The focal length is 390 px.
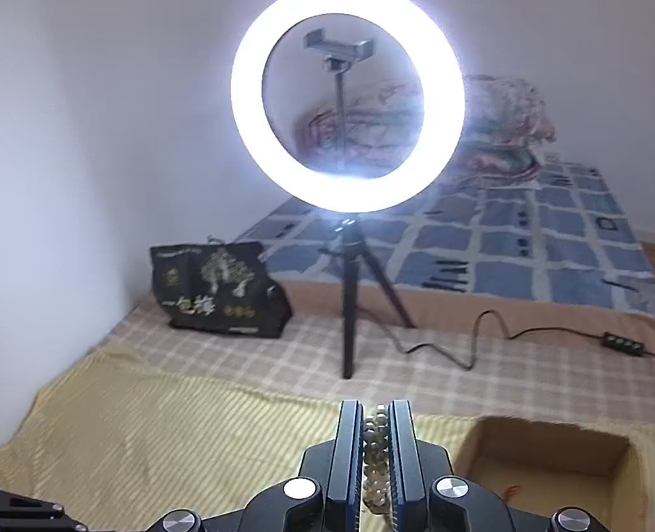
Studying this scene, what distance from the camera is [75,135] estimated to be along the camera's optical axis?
0.575 metres

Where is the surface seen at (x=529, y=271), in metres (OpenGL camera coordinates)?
(0.379, -0.003, -0.674)

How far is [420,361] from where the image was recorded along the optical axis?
19.64 inches

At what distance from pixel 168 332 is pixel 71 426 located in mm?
243

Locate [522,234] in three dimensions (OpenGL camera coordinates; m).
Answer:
(0.439, 0.081, -0.815)

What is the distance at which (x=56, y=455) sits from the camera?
42.5cm

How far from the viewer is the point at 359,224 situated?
481 millimetres

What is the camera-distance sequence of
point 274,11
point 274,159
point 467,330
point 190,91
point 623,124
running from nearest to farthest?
point 274,11, point 274,159, point 467,330, point 190,91, point 623,124

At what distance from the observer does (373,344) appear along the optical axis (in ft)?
1.786

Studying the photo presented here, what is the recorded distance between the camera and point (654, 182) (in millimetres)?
1172

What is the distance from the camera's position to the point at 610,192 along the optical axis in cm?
99.9

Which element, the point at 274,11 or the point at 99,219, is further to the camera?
the point at 99,219

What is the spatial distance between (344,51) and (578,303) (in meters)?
0.531

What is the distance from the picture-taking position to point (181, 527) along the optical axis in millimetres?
62

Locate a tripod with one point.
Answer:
[348, 96]

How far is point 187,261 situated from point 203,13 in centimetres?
63.7

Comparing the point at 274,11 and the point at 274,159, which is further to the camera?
the point at 274,159

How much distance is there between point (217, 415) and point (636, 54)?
67.32 inches

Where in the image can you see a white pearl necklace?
[375,454]
